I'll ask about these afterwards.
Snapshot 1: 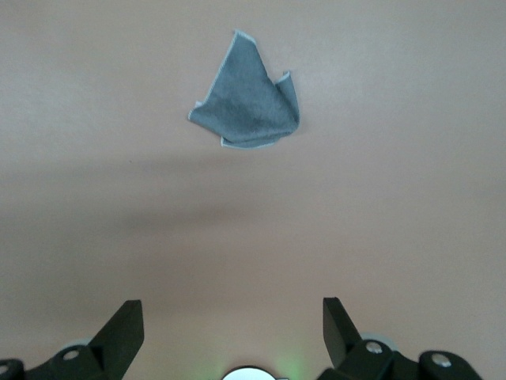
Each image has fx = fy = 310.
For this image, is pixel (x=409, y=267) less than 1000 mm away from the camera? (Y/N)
Y
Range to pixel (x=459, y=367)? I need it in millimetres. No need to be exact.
92
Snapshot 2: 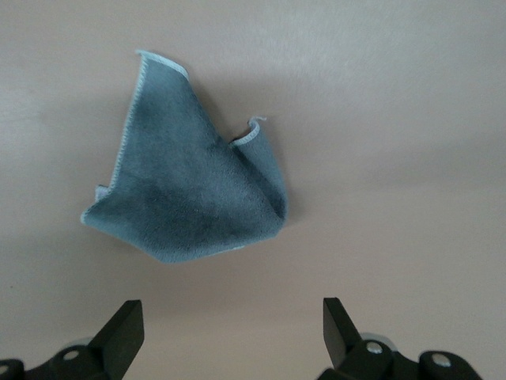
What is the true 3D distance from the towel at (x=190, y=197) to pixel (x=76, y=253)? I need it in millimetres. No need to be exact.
152
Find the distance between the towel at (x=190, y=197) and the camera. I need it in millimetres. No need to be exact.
309
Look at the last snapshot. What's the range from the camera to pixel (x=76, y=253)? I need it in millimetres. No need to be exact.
339
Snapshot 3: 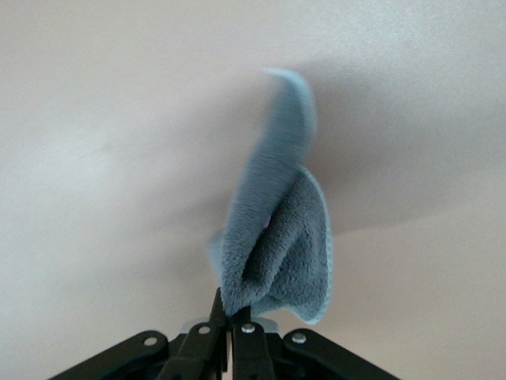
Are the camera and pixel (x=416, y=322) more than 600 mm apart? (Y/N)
N
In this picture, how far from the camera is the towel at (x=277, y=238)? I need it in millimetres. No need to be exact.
143
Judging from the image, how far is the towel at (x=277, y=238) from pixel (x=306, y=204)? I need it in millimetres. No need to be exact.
23
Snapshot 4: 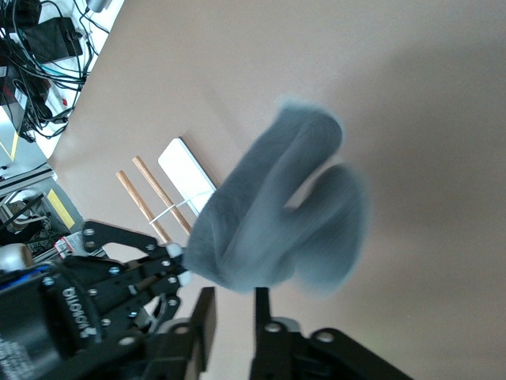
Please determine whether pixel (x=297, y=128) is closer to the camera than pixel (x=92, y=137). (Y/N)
Y
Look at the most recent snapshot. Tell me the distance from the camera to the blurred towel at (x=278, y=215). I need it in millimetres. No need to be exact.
188
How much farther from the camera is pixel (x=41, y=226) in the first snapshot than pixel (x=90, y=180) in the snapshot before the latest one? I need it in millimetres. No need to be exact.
303
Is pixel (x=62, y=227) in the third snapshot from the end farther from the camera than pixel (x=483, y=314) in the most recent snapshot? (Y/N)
N
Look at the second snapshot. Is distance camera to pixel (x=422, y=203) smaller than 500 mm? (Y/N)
Y
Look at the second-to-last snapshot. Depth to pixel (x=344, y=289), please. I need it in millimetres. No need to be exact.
313
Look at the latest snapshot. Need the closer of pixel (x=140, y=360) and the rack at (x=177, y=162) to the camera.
pixel (x=140, y=360)
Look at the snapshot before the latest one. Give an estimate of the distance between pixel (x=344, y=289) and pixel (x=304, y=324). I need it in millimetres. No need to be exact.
60
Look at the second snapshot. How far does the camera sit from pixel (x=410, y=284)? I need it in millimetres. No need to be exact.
348
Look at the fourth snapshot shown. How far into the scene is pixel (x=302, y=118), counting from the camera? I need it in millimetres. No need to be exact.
211
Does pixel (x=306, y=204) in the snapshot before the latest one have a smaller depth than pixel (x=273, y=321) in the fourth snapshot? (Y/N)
N
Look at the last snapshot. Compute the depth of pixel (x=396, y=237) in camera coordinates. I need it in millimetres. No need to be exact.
458
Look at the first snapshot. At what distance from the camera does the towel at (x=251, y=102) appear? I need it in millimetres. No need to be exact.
562
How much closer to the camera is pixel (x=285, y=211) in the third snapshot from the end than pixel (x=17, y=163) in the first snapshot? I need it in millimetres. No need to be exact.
287
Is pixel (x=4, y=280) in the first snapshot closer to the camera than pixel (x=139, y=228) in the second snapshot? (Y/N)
N
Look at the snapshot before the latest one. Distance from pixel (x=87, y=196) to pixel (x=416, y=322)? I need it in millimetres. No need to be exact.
373
